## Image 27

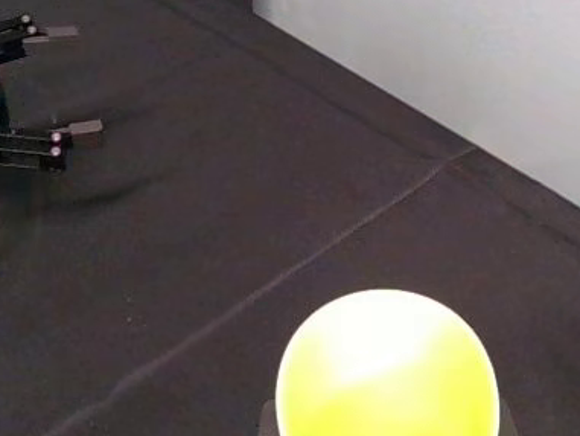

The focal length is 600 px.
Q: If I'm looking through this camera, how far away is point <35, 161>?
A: 368mm
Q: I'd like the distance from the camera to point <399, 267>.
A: 403mm
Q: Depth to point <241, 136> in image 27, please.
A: 514mm
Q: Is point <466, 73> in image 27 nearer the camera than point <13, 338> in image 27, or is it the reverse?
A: point <13, 338> in image 27
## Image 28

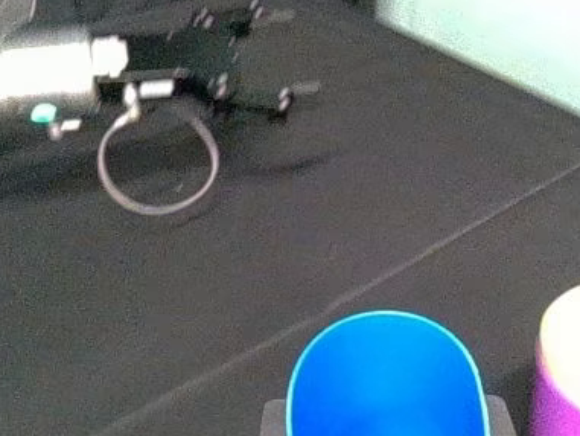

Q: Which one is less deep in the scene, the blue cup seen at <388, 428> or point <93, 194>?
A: the blue cup seen at <388, 428>
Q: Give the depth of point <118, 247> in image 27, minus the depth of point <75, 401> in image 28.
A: 83mm
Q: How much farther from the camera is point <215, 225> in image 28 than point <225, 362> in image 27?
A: 101mm
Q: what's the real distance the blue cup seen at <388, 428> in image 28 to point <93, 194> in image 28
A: 366mm
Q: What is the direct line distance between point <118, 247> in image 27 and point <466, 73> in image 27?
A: 581mm
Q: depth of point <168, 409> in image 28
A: 332mm
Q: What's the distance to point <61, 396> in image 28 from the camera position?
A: 345mm
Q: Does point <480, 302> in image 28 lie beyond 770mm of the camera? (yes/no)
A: no
